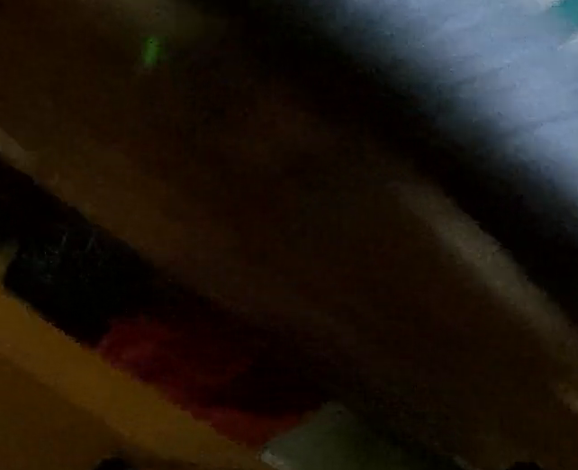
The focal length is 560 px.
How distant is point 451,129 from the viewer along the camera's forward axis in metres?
0.062

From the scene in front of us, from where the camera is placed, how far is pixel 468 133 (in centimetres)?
6.1

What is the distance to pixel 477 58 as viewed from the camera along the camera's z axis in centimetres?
6.0

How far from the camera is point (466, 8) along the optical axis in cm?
6.2

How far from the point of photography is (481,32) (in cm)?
6.2

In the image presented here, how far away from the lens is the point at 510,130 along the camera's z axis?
0.195 ft

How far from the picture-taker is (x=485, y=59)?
60 mm

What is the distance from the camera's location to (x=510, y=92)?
2.39 inches

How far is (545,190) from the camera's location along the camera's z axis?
63 mm
